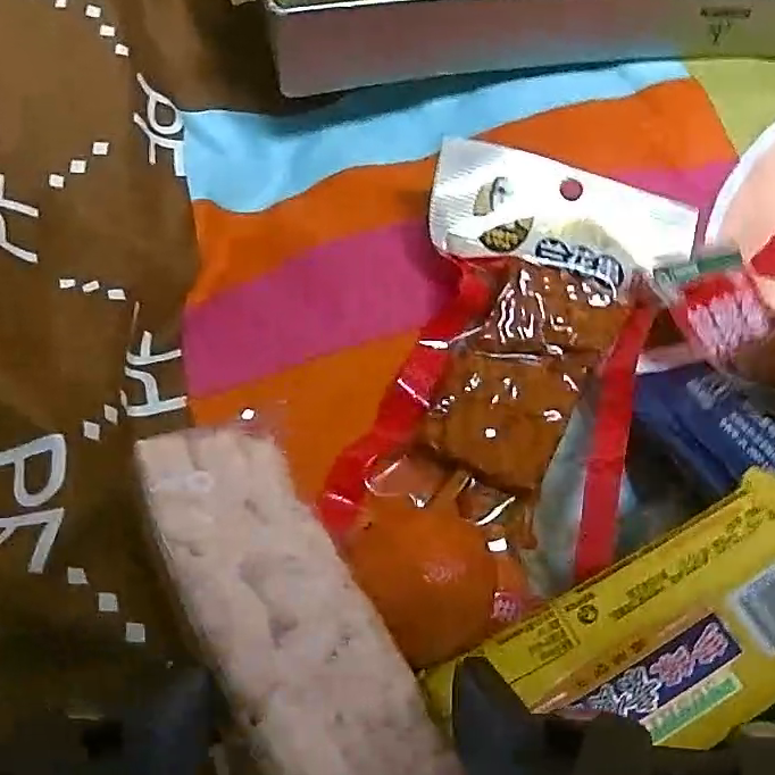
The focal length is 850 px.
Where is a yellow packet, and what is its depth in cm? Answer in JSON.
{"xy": [699, 635], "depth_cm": 16.6}
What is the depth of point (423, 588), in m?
0.18
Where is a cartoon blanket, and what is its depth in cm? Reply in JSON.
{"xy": [324, 283], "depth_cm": 24.0}
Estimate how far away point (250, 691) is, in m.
0.15
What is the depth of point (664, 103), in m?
0.27
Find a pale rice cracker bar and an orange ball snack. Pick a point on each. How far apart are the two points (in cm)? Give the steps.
Pale rice cracker bar: at (290, 601), depth ≈ 16.6 cm
Orange ball snack: at (438, 590), depth ≈ 18.0 cm
Gap in the image plane ≈ 3.1 cm
Depth gap = 18.0 − 16.6 = 1.4 cm
Total distance = √(gap in the image plane² + depth gap²) = √(3.1² + 1.4²) = 3.4 cm
